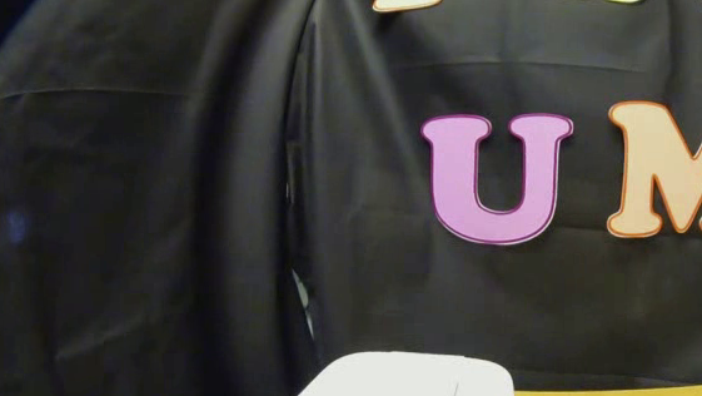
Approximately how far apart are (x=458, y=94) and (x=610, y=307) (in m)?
0.58

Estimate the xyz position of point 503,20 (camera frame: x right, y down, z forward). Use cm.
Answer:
(26.3, -42.8, 71.3)

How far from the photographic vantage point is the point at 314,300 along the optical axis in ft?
2.71

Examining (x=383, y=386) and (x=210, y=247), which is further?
(x=210, y=247)

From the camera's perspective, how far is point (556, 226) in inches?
26.31

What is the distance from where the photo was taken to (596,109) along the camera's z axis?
615 millimetres

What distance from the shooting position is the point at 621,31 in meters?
0.59

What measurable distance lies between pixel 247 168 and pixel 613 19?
0.78 metres

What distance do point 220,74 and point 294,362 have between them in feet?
2.18

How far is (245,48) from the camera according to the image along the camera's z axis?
2.396ft

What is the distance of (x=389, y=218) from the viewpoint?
800mm

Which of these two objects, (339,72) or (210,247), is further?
(339,72)

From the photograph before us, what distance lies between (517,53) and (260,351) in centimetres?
82.7

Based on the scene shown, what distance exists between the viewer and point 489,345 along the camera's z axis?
0.73m

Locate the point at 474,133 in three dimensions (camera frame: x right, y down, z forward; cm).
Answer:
(23.1, -14.6, 74.5)

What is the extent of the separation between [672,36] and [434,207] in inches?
24.95

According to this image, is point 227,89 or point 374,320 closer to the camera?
point 227,89

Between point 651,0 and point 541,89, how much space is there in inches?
13.52

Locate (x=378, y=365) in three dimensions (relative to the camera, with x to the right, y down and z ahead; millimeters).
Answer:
(21, 218, 432)

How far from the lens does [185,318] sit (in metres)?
0.61

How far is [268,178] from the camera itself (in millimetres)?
790
